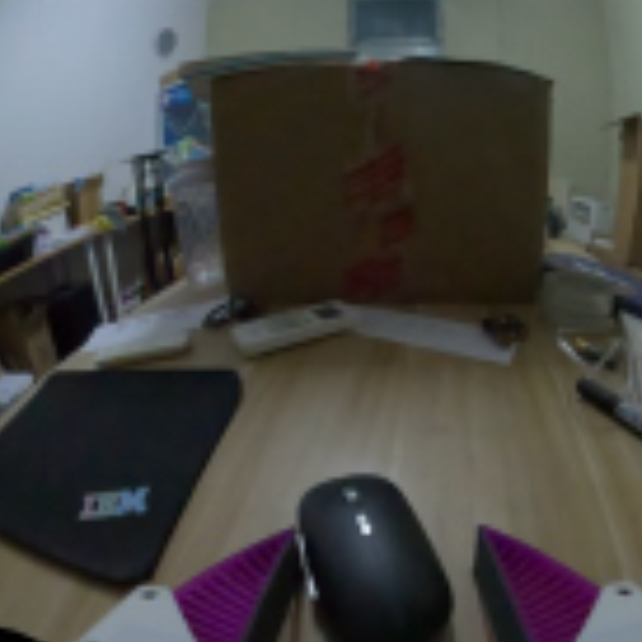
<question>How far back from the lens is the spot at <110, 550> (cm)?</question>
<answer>18.1 cm</answer>
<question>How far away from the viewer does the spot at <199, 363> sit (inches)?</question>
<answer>15.8 in</answer>
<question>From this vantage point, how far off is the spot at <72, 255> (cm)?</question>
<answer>243.3 cm</answer>
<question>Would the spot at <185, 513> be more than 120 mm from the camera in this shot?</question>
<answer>yes</answer>
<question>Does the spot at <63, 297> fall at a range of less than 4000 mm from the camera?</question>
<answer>yes</answer>
